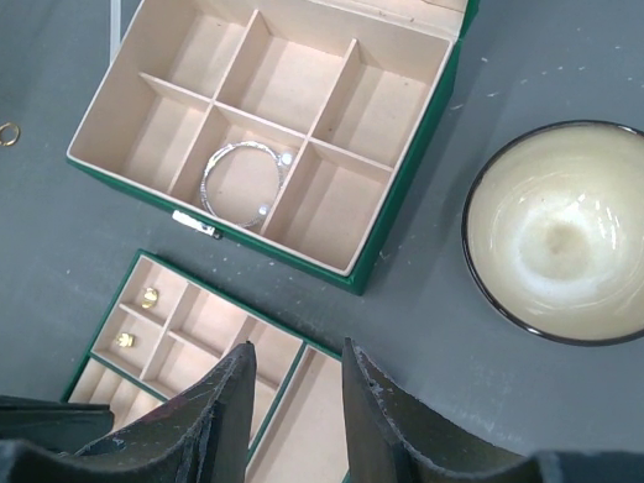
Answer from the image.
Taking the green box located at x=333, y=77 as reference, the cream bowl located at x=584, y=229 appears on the right side in the photo.
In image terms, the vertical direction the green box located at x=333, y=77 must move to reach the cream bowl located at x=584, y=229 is down.
